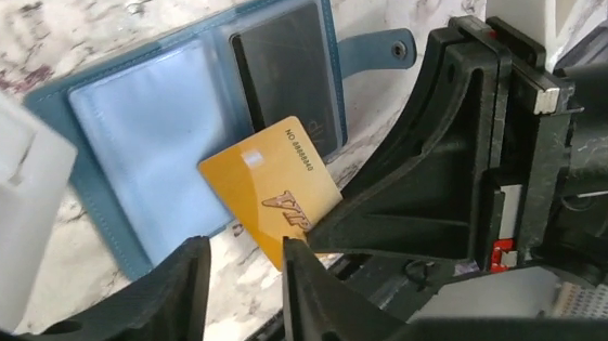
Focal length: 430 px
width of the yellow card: 52 millimeters
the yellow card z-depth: 211 millimeters
